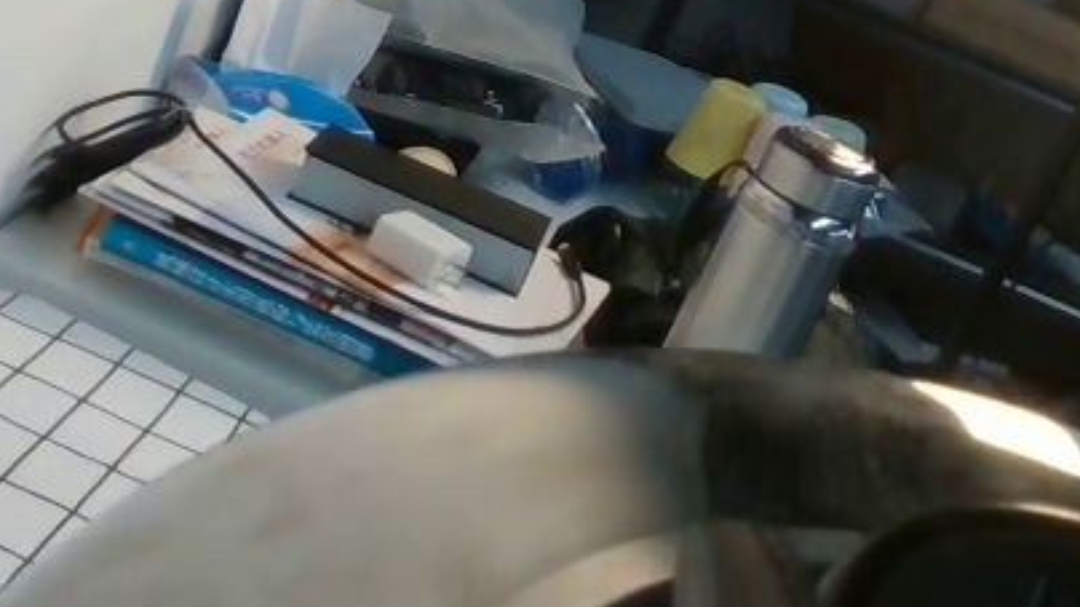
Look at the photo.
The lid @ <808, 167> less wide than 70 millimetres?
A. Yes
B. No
A. Yes
